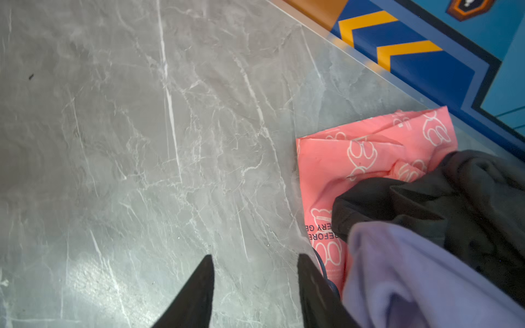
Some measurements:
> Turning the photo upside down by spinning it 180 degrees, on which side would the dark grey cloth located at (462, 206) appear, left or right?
Left.
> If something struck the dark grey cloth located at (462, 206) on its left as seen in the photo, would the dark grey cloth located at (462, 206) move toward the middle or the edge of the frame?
The edge.
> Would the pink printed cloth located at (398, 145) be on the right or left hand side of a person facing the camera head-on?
Left.
